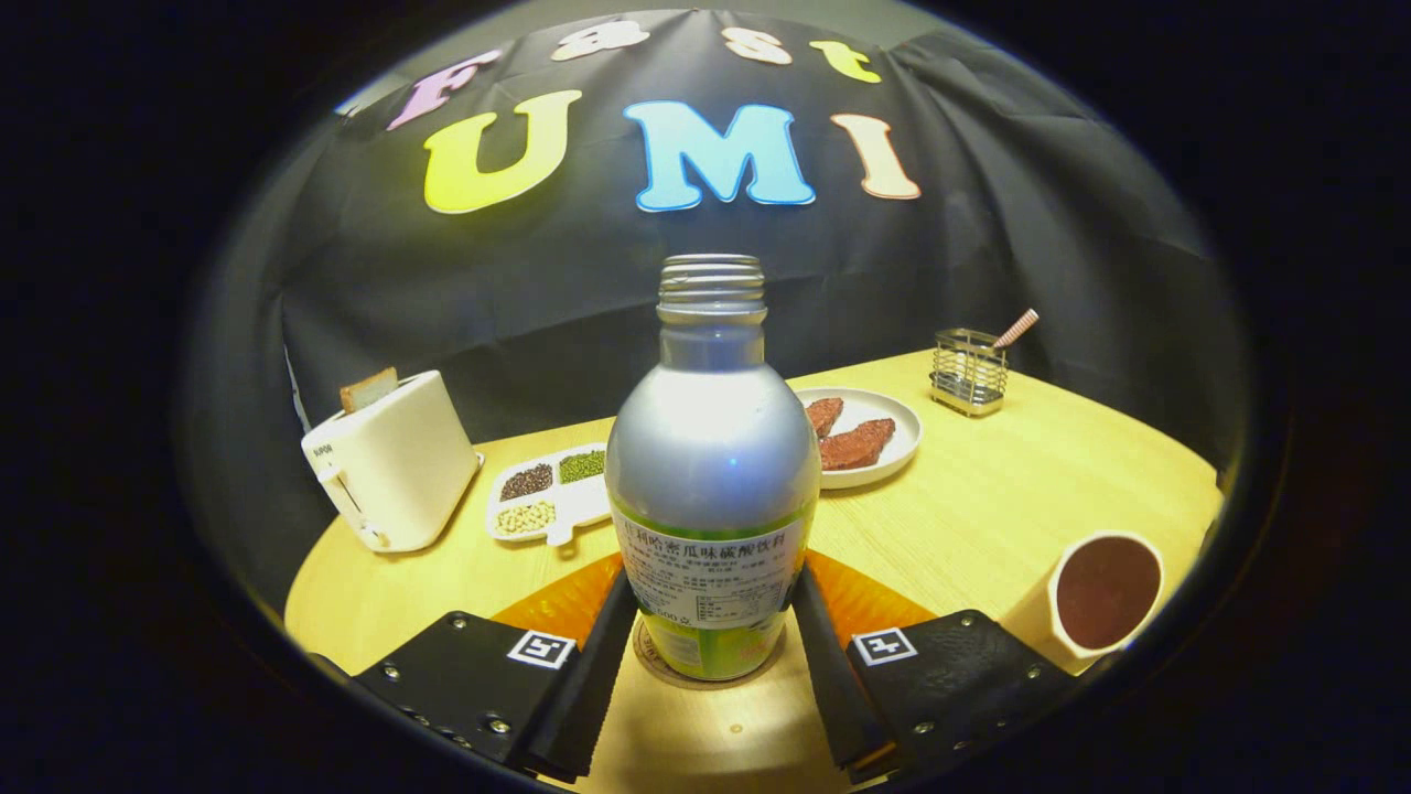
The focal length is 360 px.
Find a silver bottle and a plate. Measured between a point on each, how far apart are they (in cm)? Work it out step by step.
Silver bottle: pixel (712, 444), depth ~ 8.3 cm
Plate: pixel (864, 404), depth ~ 42.6 cm
Difference across the image ~ 18.7 cm
Depth difference = 42.6 - 8.3 = 34.3 cm
Distance = sqrt(difference across the image**2 + depth difference**2) = sqrt(18.7**2 + 34.3**2) = 39.1 cm
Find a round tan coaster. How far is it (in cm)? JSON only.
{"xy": [648, 657], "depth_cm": 15.1}
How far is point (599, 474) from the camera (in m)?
0.371
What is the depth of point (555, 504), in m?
0.321
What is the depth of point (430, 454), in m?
0.297
